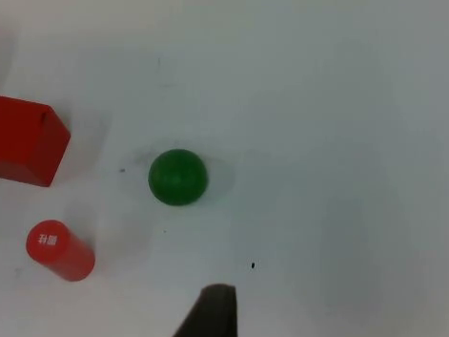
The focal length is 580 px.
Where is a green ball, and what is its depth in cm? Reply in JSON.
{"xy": [177, 174], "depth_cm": 42.3}
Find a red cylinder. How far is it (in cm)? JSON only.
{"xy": [52, 245], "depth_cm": 38.0}
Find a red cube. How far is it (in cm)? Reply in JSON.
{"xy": [18, 141], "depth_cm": 42.5}
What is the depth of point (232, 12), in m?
0.531
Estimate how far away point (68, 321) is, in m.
0.419
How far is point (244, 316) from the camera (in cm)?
41.6
